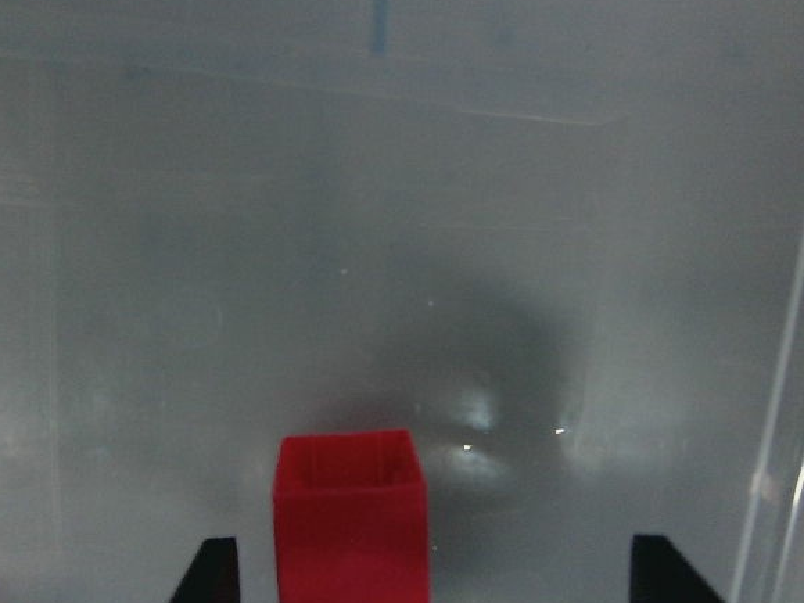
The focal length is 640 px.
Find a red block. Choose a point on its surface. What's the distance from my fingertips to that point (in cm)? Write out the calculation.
Where the fingertips would meet: pixel (437, 544), depth ≈ 16.0 cm
Red block: pixel (348, 491), depth ≈ 12.8 cm
Forward = object depth - fingertip depth = 12.8 - 16.0 = -3.2 cm
Right of the fingertips ≈ -2.0 cm
Down from the fingertips ≈ -2.3 cm
Straight-line distance = √(forward² + right² + down²) = √((-3.2)² + (-2.0)² + (-2.3)²) = 4.4 cm
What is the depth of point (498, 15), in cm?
14.9
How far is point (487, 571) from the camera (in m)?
0.175
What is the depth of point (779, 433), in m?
0.176
